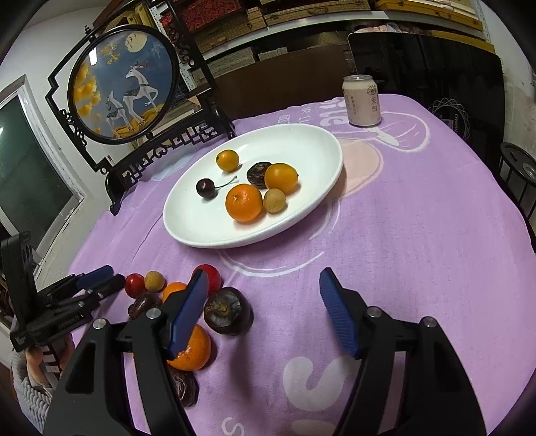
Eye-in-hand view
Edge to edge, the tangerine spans 4.0 cm.
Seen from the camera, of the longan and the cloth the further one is the longan.
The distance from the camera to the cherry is 28.4 cm.
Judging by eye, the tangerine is 20.9 cm from the camera.
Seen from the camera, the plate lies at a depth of 23.3 cm.
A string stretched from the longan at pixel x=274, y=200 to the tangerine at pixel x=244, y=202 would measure 3.2 cm.
